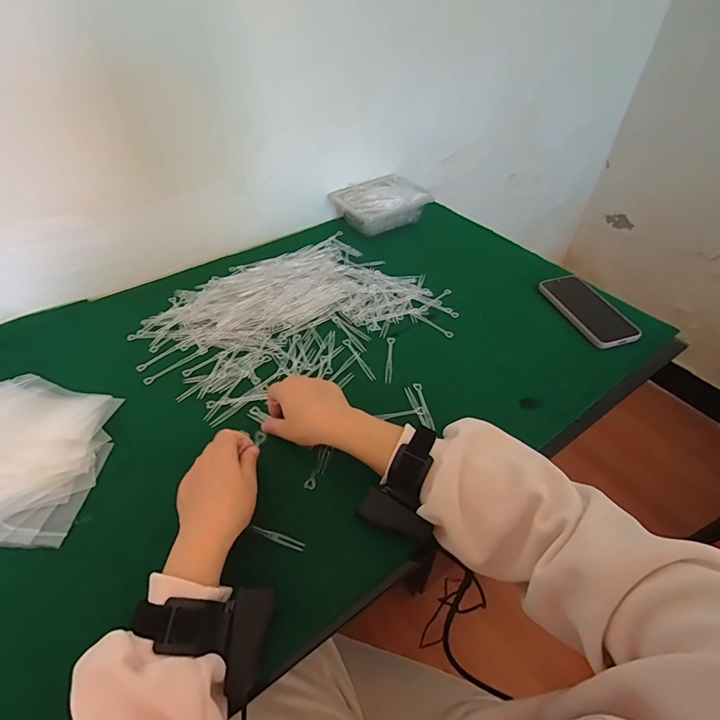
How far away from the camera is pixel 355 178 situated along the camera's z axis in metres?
0.84

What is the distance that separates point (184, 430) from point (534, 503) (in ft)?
1.28

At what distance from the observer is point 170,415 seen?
20.04 inches

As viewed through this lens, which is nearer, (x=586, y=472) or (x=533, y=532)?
(x=533, y=532)

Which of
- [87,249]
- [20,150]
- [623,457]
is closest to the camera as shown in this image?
[20,150]

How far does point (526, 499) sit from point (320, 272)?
0.47 m

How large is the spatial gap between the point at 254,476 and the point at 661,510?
1322 mm

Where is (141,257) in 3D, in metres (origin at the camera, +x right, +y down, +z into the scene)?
(-0.347, -0.163, 0.655)

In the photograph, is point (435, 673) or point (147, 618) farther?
point (435, 673)

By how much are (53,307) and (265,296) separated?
321 millimetres

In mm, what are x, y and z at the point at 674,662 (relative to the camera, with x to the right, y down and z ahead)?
(178, 171, 233)

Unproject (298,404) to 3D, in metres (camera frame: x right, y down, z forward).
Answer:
(-0.066, 0.048, 0.444)

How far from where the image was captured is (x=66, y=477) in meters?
0.44

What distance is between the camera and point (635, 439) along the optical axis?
4.019 feet

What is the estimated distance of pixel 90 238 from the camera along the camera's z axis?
60.5cm

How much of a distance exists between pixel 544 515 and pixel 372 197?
0.62 m

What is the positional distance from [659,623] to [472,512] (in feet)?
0.48

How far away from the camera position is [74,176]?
0.56 metres

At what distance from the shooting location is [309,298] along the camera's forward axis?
2.107ft

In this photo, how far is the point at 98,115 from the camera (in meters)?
0.54

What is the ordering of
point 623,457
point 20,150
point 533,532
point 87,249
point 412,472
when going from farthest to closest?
point 623,457 → point 87,249 → point 20,150 → point 412,472 → point 533,532

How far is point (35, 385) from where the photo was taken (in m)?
0.52

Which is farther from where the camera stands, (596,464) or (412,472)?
(596,464)
